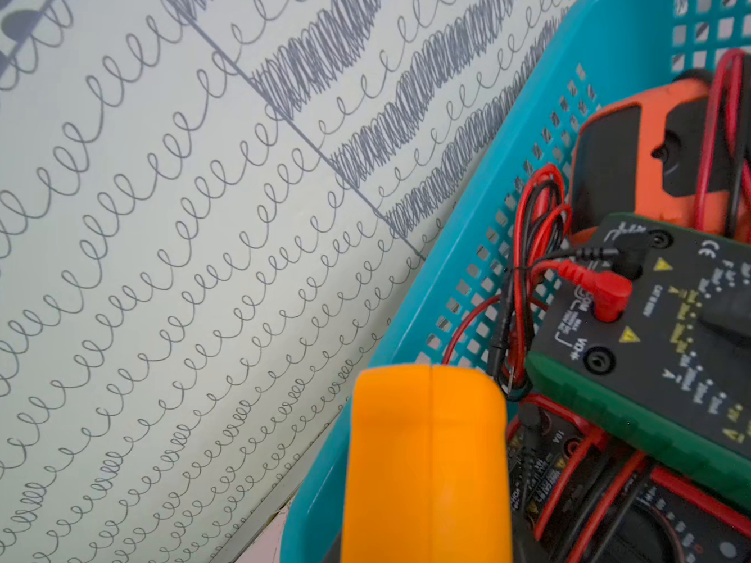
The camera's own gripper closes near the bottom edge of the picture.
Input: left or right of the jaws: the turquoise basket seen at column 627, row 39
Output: Right
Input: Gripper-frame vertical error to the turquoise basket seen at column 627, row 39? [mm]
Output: Up 126 mm
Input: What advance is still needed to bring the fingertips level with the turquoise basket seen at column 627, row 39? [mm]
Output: 203 mm
